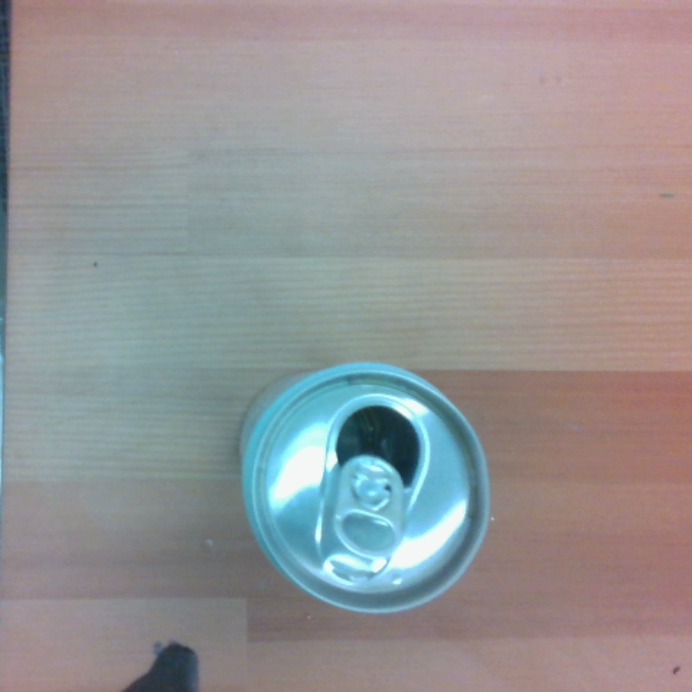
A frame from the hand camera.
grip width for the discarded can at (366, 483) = 2.2 inches.
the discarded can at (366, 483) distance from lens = 7.7 inches.
